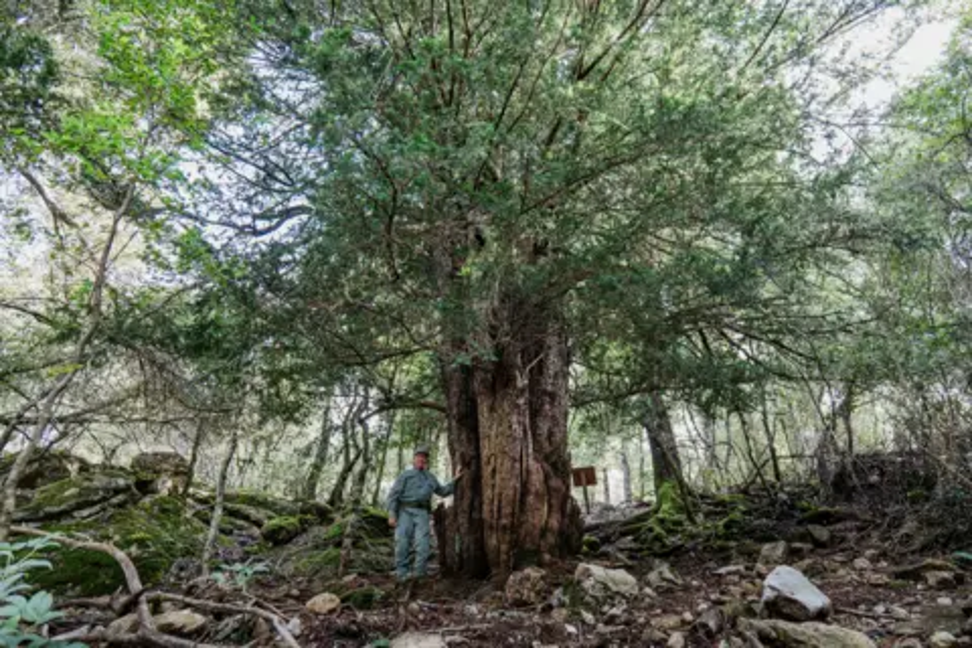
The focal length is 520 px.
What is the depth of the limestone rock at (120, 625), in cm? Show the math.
Opposite edges: (107, 631), (138, 617)
Real span ≈ 18.6 cm
Apparent span = √((138 − 107)² + (631 − 617)²) = 34 px
Depth = focal length × real span / apparent span = 520 × 18.6 / 34 = 284.5 cm
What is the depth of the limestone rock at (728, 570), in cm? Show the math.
Opposite edges: (712, 572), (745, 568)
Real span ≈ 33.1 cm
Apparent span = √((745 − 712)² + (572 − 568)²) = 33 px
Depth = focal length × real span / apparent span = 520 × 33.1 / 33 = 521.6 cm
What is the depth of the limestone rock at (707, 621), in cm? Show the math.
Opposite edges: (694, 622), (725, 622)
Real span ≈ 20.5 cm
Apparent span = 725 − 694 = 31 px
Depth = focal length × real span / apparent span = 520 × 20.5 / 31 = 343.9 cm
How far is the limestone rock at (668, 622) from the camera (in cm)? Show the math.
Opposite edges: (650, 621), (683, 621)
Real span ≈ 23.7 cm
Apparent span = 683 − 650 = 33 px
Depth = focal length × real span / apparent span = 520 × 23.7 / 33 = 373.5 cm
